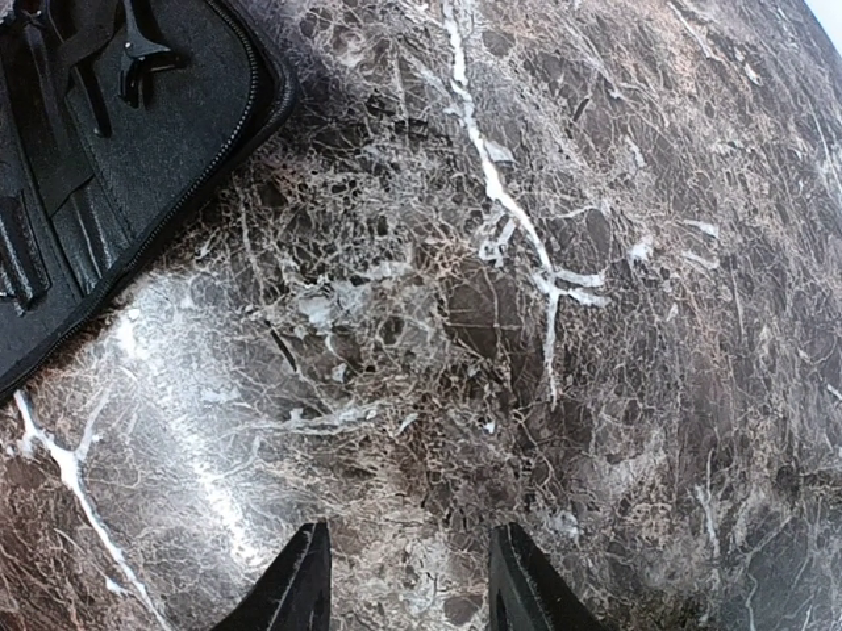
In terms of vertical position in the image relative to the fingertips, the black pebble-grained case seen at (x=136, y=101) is further up.
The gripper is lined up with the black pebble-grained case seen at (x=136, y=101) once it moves 10 cm left and 10 cm up.
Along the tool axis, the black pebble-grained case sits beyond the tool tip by 10 cm.
